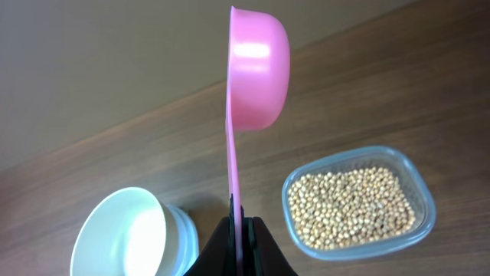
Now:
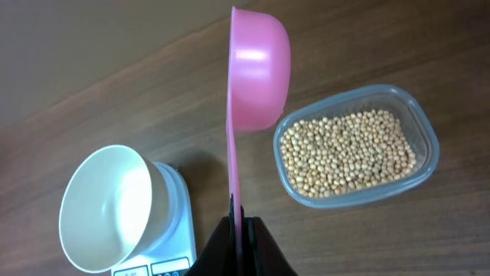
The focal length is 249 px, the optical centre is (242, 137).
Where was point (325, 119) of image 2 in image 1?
[329, 174]
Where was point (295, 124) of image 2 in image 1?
[302, 178]
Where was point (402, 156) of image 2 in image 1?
[402, 212]
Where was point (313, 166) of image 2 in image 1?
[319, 219]
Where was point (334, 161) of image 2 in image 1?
[339, 214]
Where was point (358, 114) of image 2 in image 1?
[360, 170]
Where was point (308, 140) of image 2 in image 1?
[314, 193]
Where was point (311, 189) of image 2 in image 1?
[317, 241]
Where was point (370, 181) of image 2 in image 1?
[372, 236]
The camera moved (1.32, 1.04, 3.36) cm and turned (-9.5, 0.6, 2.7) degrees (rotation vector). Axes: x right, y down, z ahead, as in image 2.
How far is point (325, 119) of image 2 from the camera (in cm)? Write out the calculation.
Match in image 1: (329, 174)
Lens distortion: small
Corrected for the turn = (329, 174) rotated by (9.5, -0.6, -2.7) degrees = (326, 128)
Shift in y = 128 - 119 = 9 px, too small to triangulate
Depth ≈ 30.8 cm
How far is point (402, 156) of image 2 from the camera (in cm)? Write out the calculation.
Match in image 1: (402, 212)
Lens distortion: small
Corrected for the turn = (402, 212) rotated by (9.5, -0.6, -2.7) degrees = (396, 161)
Shift in x = 396 - 402 = -6 px, too small to triangulate
Depth ≈ 27.9 cm
